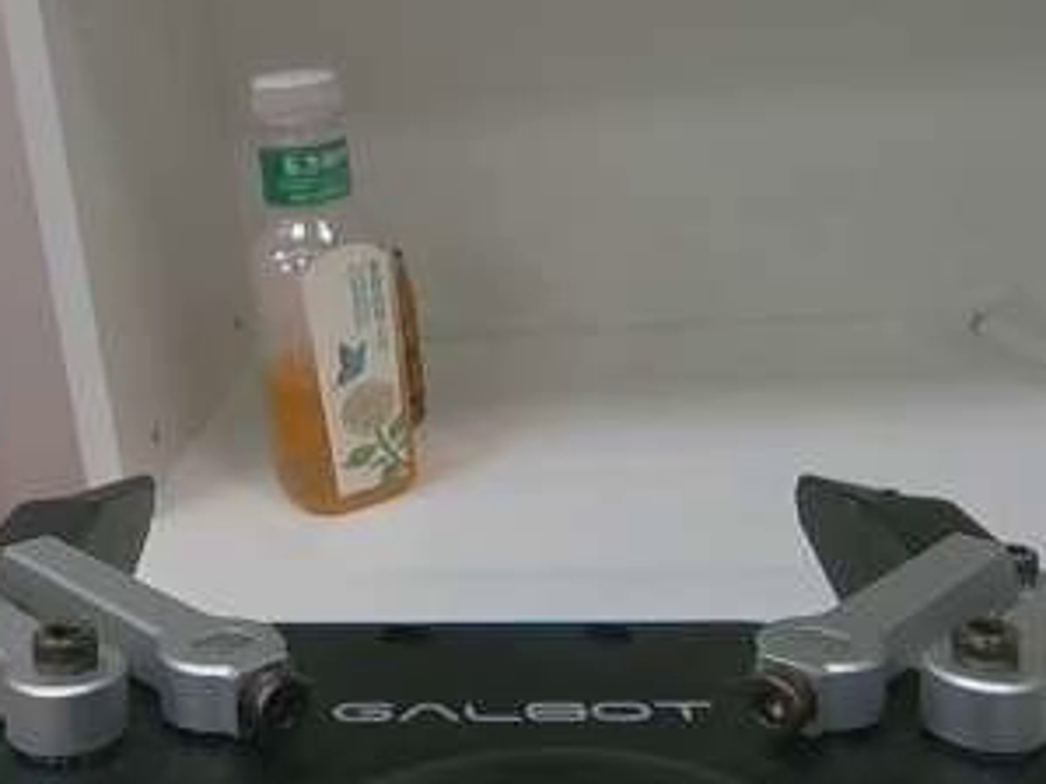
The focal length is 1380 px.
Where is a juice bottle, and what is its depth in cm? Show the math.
Location: (327, 288)
Opposite edges: (312, 72), (351, 508)
Apparent span = sqrt((351 - 312)^2 + (508 - 72)^2) = 438 px
Actual span ≈ 20.2 cm
Depth = focal length * actual span / apparent span = 1380 * 20.2 / 438 = 63.6 cm
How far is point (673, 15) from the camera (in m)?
0.783
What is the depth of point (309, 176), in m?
0.617
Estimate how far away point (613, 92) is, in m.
0.800
